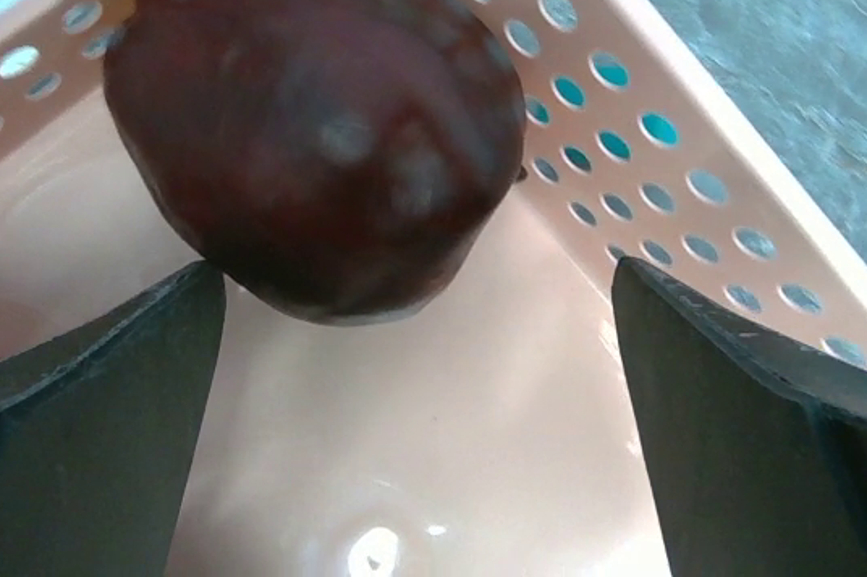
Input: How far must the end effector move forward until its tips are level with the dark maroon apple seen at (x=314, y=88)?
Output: ~0.4 in.
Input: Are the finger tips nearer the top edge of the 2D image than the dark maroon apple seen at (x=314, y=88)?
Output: No.
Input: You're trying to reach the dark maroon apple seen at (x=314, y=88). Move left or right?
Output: Left.
